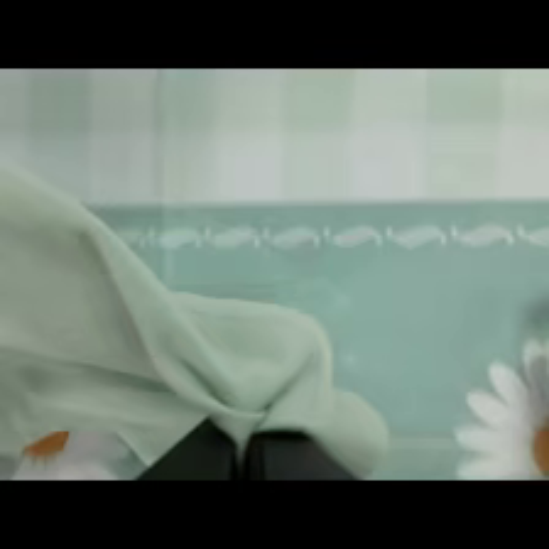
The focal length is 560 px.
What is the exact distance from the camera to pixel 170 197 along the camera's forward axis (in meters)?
0.341

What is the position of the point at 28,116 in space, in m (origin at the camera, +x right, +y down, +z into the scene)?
(-0.131, -0.118, 0.352)

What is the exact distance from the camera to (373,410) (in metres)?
0.326

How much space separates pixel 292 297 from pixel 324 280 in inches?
0.83

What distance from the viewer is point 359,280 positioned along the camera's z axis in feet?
1.059

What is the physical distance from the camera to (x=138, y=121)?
341mm

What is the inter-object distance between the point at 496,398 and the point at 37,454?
0.266 meters

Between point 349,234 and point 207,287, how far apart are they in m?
0.090

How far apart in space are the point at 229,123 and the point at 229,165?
0.079 feet

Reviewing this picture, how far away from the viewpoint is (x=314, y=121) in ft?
1.058

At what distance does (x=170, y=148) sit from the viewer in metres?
0.339

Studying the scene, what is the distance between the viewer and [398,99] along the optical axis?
1.028 ft

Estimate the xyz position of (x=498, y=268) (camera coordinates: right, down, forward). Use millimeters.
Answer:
(142, -20, 308)

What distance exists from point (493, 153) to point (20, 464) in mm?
324

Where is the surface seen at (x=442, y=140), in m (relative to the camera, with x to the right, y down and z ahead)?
(0.112, -0.091, 0.310)

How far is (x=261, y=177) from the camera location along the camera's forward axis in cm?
33.0

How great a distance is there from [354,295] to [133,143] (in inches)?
6.36

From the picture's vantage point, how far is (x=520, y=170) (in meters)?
0.303
